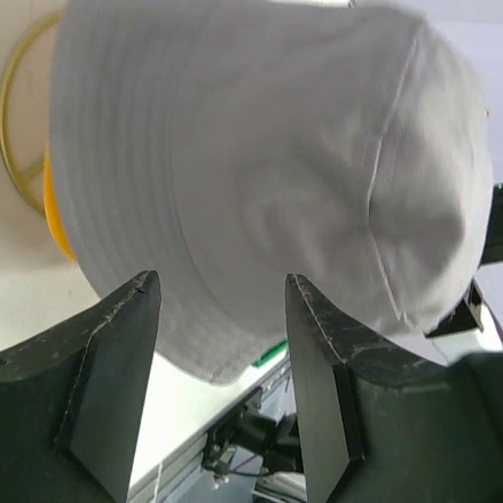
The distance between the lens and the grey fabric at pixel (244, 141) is 7 inches.
